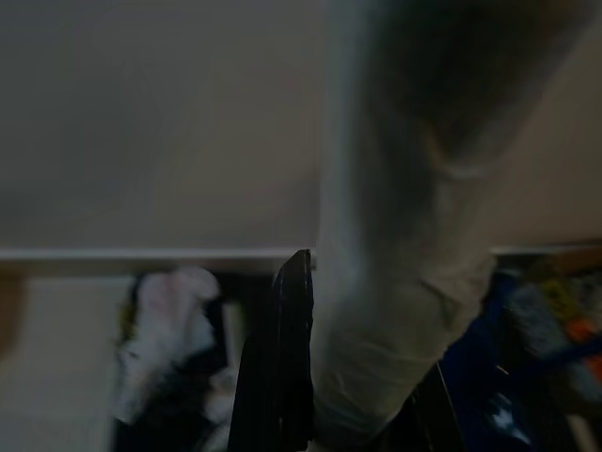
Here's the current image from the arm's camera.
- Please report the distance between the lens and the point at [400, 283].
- Relative to the camera, the point at [400, 283] sits at a depth of 59 mm.
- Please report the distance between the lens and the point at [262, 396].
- Relative to the camera, the point at [262, 396] sits at a depth of 61 mm.
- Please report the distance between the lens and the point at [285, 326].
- Relative to the camera, the point at [285, 326] sits at a depth of 71 mm.
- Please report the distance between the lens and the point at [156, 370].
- Relative to the camera, the point at [156, 370] sits at a depth of 627 mm.
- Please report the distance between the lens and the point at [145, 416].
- Relative to the camera, the point at [145, 416] sits at a depth of 598 mm.
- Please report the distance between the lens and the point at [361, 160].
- Relative to the camera, the point at [361, 160] sits at a depth of 56 mm.
